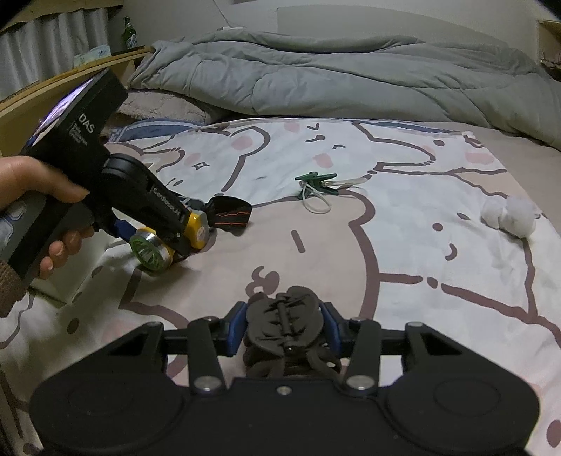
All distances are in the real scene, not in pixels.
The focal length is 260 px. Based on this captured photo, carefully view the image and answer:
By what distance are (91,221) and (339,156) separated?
1.219 ft

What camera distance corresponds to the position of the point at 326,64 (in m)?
0.64

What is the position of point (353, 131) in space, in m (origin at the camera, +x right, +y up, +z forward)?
(0.131, 0.220, 0.465)

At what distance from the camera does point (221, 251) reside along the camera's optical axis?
0.27 m

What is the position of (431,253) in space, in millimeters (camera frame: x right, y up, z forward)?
(149, -9, 241)

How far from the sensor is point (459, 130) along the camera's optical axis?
0.54 metres

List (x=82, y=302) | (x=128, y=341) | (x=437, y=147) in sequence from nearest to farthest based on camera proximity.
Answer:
(x=128, y=341)
(x=82, y=302)
(x=437, y=147)

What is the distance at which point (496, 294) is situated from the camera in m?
0.19

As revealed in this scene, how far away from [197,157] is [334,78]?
1.473 ft

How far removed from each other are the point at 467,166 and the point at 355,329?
1.455ft

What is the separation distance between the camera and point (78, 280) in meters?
0.24

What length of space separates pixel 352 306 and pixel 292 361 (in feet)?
0.34

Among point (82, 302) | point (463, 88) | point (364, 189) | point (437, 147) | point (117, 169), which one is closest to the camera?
point (117, 169)

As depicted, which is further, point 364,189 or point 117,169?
point 364,189

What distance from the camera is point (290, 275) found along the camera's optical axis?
0.23 metres

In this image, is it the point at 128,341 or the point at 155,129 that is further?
the point at 155,129

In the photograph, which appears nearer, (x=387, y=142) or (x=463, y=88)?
(x=387, y=142)

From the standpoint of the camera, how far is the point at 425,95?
573 millimetres

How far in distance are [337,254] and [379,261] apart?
0.134 feet

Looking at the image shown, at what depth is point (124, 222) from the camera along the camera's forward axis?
24.1 cm

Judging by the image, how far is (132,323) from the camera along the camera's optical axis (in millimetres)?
198

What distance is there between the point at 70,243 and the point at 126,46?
1426 mm

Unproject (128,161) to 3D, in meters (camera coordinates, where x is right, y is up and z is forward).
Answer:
(-0.110, 0.058, 0.153)
